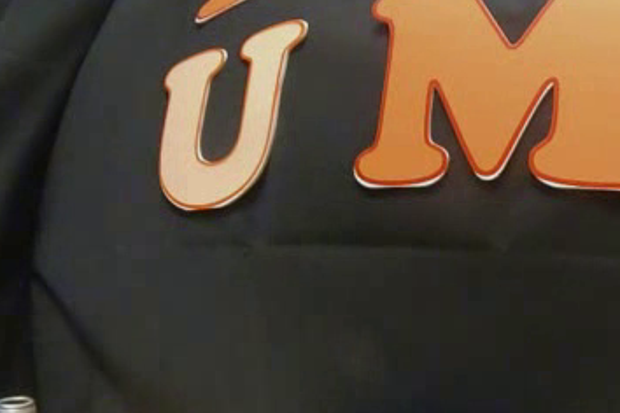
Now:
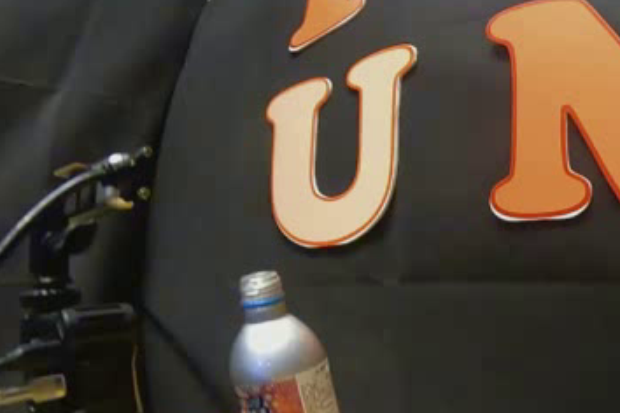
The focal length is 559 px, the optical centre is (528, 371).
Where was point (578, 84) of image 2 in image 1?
[448, 61]
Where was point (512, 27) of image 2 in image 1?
[396, 5]
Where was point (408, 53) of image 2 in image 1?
[299, 27]
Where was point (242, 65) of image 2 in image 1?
[151, 34]
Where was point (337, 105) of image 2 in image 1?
[228, 75]
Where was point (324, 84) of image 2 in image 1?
[220, 55]
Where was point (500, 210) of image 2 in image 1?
[362, 178]
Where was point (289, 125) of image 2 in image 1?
[183, 92]
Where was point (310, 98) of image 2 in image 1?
[206, 68]
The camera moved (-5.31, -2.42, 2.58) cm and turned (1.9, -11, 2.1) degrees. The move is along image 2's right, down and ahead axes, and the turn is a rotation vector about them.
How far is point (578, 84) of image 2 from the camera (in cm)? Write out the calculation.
Same point in image 1: (448, 61)
Lens distortion: too large to triangulate
Estimated depth ~ 54.6 cm
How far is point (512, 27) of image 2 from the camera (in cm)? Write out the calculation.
Same point in image 1: (396, 5)
Lens distortion: too large to triangulate
Estimated depth ~ 56.7 cm
